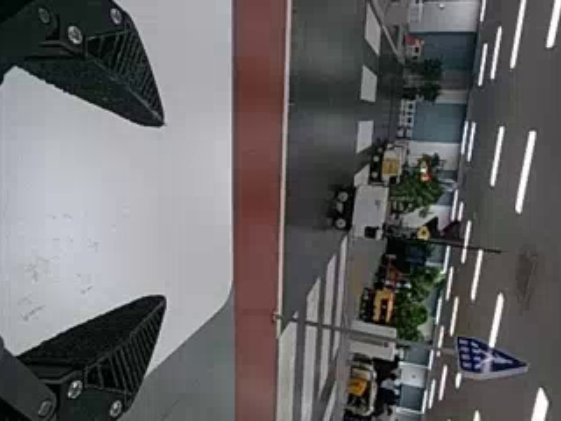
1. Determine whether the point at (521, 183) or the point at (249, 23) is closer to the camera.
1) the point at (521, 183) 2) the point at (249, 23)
2)
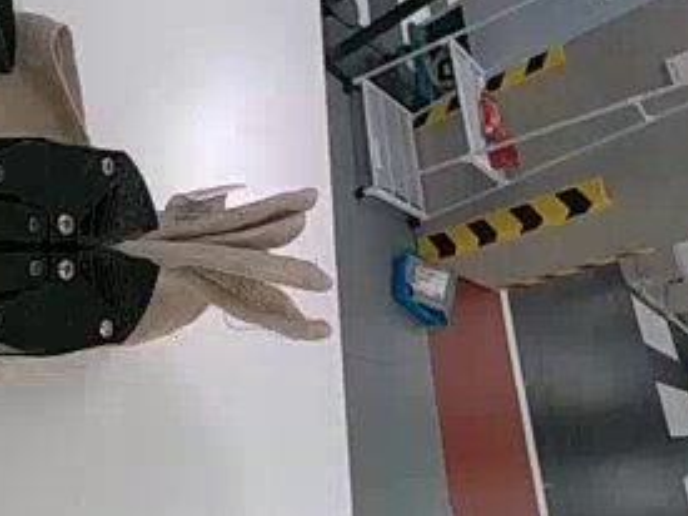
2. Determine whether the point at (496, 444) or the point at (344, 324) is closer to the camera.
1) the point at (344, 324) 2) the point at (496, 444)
1)
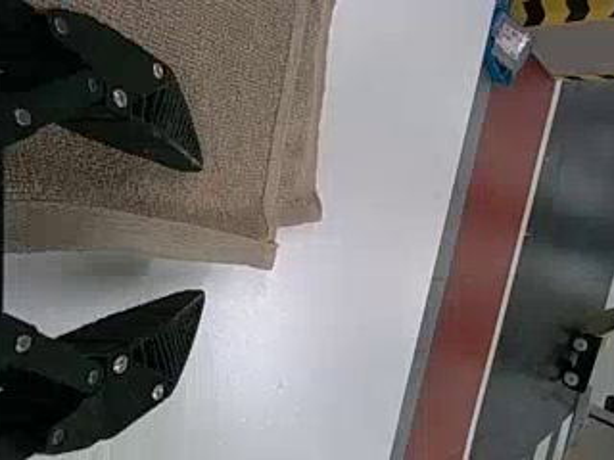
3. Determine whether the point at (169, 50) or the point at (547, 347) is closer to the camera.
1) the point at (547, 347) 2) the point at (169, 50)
2)
